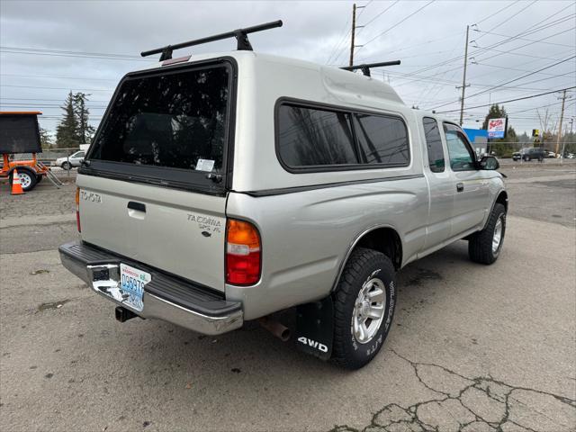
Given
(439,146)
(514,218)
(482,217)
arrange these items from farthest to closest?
(514,218) > (482,217) > (439,146)

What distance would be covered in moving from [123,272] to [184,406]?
3.10 feet

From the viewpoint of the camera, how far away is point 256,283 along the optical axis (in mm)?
2107

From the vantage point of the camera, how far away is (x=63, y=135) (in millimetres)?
71000

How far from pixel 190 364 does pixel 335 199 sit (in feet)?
5.46

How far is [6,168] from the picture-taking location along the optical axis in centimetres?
1231

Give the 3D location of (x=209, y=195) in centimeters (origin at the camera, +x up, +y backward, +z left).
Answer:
(11, -212, 42)

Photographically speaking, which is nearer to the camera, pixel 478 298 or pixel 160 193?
pixel 160 193

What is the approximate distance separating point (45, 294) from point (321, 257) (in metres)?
3.35

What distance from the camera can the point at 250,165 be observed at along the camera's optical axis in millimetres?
2094

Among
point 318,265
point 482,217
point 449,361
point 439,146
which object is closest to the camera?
point 318,265

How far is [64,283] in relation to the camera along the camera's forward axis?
14.9ft

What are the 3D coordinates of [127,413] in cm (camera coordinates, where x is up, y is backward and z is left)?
(-121, -242, 99)

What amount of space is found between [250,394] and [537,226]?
804cm

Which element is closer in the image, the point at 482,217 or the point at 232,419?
the point at 232,419

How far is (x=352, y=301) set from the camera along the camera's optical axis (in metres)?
2.65

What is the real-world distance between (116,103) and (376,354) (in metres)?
2.81

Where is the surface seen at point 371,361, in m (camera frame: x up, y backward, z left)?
(-1.12, -3.03, -0.64)

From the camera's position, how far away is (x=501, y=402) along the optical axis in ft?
8.45

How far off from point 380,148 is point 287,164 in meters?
1.21

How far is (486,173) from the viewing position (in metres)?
5.02

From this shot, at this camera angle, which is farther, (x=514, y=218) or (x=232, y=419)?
(x=514, y=218)

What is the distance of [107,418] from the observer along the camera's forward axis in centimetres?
238
